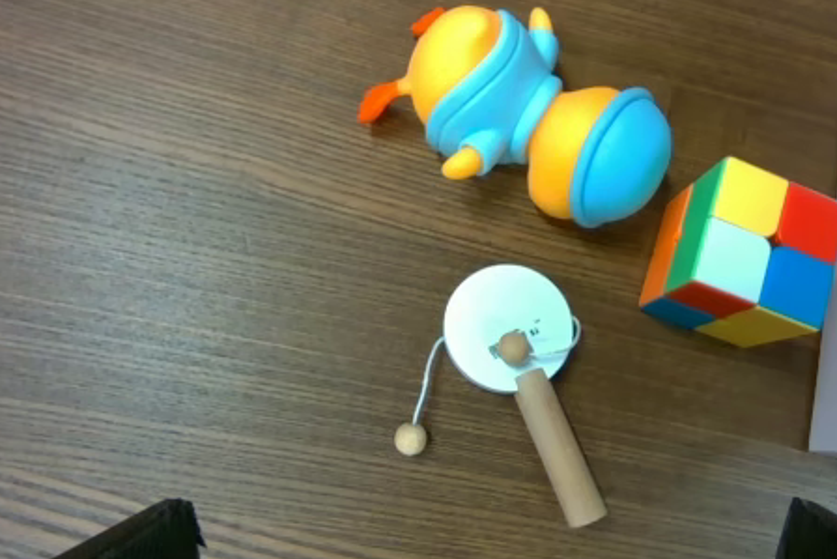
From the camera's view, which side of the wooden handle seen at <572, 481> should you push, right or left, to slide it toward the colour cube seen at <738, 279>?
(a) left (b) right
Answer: (a) left
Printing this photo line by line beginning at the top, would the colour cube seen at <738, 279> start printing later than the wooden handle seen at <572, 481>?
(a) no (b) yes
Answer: (a) no
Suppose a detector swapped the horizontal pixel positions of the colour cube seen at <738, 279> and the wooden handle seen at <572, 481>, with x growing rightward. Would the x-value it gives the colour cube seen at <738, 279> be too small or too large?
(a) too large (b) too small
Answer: (b) too small
